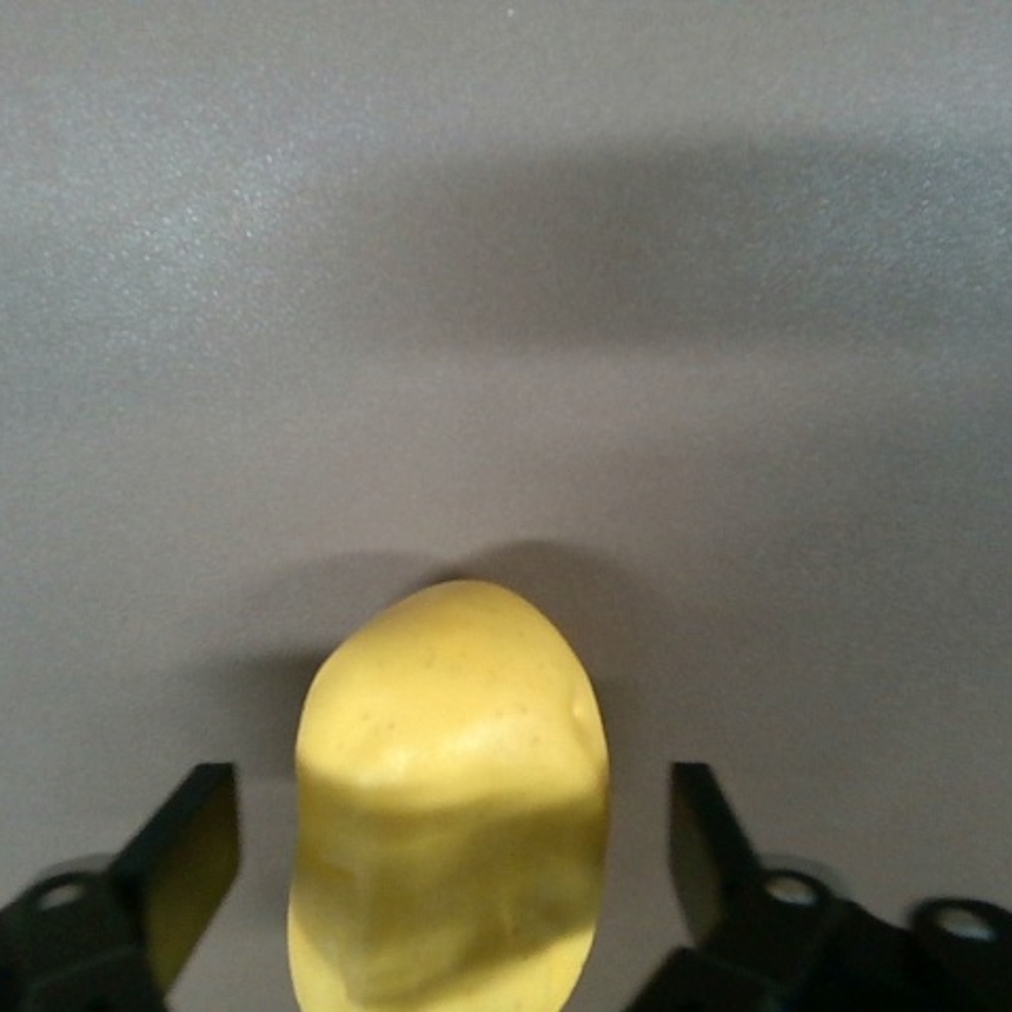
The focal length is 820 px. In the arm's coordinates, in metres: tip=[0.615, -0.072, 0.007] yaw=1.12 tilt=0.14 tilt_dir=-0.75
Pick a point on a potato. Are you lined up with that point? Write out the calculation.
Potato: pixel (452, 812)
Where the gripper would land: (454, 823)
Offset right in the image ≈ 0.004 m
Offset up in the image ≈ 0.024 m
Image right, in the arm's axes = (cos(yaw), sin(yaw)) = (cos(1.12), sin(1.12)) = (0.436, 0.900)
Image up, in the arm's axes = (-sin(yaw), cos(yaw)) = (-0.900, 0.436)
Move = offset right * image right + offset up * image up = 0.004 * (0.436, 0.900) + 0.024 * (-0.900, 0.436) = (-0.020, 0.014) m
Target = tip + move = (0.615, -0.072) + (-0.020, 0.014) = (0.595, -0.058) m
Distance to move = sqrt((-0.020)^2 + 0.014^2) = 0.024 m
Lined up (within 0.02 m)? 0.024 >= 0.02, so no
